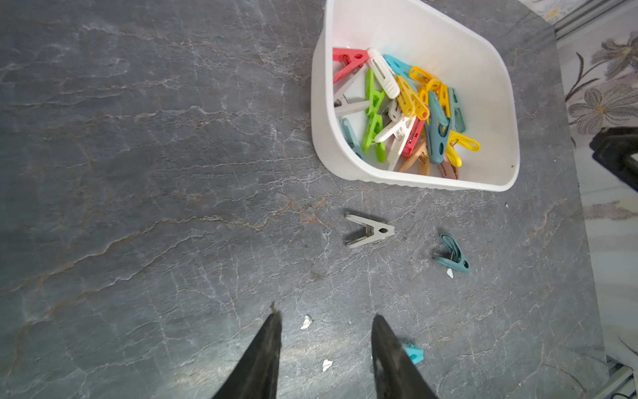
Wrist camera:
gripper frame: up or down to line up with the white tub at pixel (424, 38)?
up

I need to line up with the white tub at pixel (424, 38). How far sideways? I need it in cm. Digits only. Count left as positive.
-10.7

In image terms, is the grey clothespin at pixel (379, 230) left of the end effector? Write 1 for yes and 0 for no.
0

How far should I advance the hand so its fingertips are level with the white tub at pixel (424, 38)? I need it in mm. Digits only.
222

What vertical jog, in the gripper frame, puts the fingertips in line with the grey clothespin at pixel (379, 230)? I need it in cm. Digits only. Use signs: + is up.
-4.3

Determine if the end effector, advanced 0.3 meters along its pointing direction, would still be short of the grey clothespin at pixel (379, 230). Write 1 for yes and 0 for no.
0

